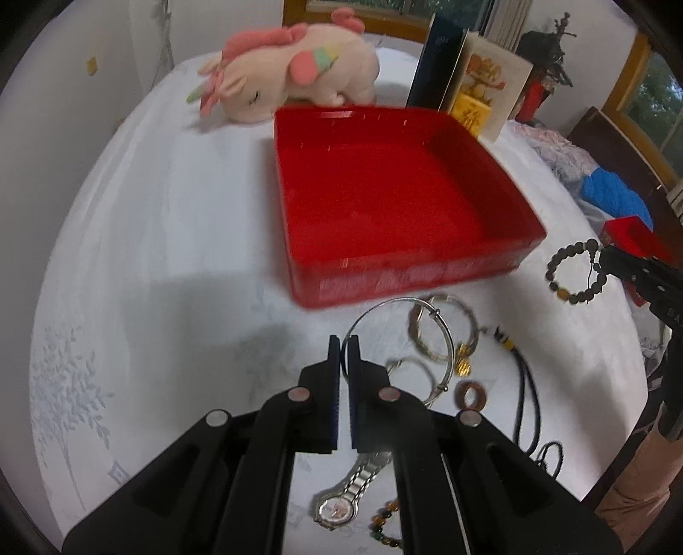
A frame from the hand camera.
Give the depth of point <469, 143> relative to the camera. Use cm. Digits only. 28.6
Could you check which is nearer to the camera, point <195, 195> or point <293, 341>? point <293, 341>
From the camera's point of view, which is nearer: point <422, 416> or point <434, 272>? point <422, 416>
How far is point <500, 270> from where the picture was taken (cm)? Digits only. 23.9
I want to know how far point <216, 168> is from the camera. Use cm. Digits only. 28.9
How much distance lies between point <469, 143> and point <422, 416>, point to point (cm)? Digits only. 34.5
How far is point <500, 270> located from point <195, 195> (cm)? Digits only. 35.3
